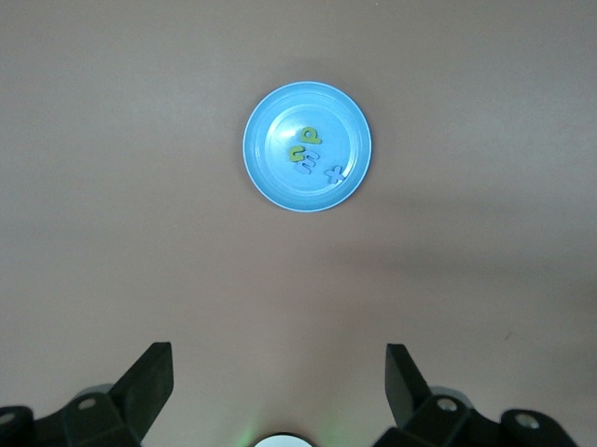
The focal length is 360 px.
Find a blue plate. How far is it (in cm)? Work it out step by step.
Location: (307, 147)
Opposite edges: (307, 81), (307, 211)
Size in pixels = 211 - 81 = 130 px
True size ≈ 20.0 cm
Distance from the camera = focal length · true size / size in pixels = 360 · 20.0 / 130 = 55.4 cm
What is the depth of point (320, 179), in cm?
58.9
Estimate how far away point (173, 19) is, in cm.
55.0
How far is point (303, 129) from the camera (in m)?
0.571
